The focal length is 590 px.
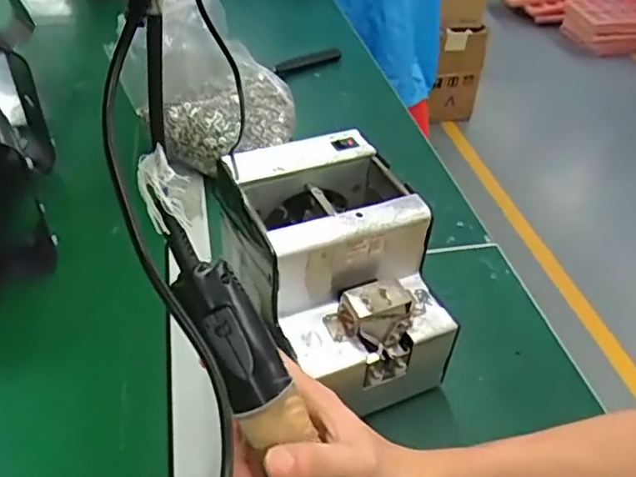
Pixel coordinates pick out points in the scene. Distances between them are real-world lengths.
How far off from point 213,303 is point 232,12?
3.968 ft

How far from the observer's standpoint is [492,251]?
2.031ft

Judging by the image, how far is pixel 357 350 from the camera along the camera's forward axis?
1.351 ft

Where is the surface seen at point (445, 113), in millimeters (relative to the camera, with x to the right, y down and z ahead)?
(484, -472, 2226)

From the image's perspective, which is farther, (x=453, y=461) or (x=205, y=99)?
(x=205, y=99)

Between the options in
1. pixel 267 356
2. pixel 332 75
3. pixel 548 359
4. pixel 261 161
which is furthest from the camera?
pixel 332 75

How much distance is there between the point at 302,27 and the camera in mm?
1267

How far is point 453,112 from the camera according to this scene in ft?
7.33

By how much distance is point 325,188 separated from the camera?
47.7 centimetres

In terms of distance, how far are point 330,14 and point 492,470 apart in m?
1.02

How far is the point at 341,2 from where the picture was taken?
1.34 meters

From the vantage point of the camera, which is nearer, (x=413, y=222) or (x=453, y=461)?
(x=453, y=461)

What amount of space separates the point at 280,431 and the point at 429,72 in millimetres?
1423

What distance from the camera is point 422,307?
0.44 m

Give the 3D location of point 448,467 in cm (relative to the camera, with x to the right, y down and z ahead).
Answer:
(8.3, 14.6, 37.4)

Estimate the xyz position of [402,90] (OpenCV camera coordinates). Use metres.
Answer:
(0.194, -0.341, 1.352)

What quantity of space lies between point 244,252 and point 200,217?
0.21 meters

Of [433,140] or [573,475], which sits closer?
[573,475]

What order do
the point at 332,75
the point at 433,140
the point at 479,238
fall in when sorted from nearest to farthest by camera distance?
the point at 479,238 → the point at 332,75 → the point at 433,140

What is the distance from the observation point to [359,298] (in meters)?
0.42

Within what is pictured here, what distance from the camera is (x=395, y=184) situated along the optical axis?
0.45 m

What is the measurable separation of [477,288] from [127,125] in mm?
405
